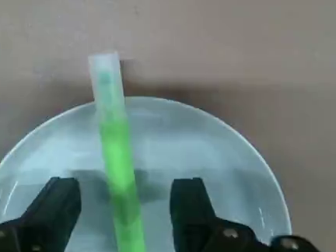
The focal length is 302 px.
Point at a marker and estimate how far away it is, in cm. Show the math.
Pixel: (116, 154)
Opposite edges: (105, 166), (133, 161)
Size in pixels = sqrt((133 - 105)**2 + (166 - 161)**2) = 28 px
Actual size ~ 1.5 cm
Distance = focal length * actual size / size in pixels = 302 * 1.5 / 28 = 16.2 cm
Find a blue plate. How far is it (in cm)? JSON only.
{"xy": [222, 148], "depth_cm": 18.1}
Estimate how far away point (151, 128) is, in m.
0.180
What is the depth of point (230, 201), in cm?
18.7
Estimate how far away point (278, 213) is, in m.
0.182
